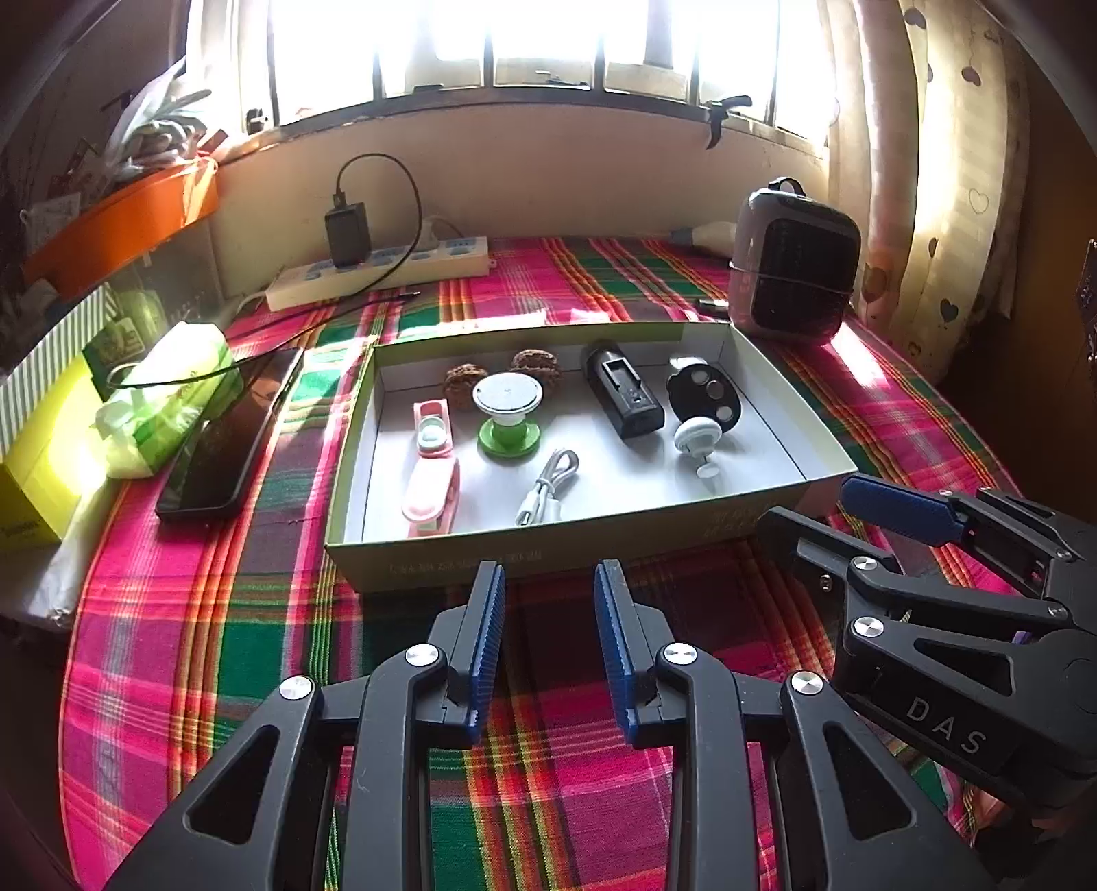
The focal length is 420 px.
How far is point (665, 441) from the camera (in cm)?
22.8
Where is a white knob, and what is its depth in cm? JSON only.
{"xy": [698, 439], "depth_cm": 20.5}
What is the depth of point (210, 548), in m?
0.170
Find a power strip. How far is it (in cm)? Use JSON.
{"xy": [373, 269], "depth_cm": 37.5}
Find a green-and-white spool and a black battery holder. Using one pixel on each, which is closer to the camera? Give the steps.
Green-and-white spool: pixel (508, 412), depth ≈ 19.4 cm
Black battery holder: pixel (622, 391), depth ≈ 22.7 cm
Comparison: 19.4 < 22.7
Closer: green-and-white spool
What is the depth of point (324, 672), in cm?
13.6
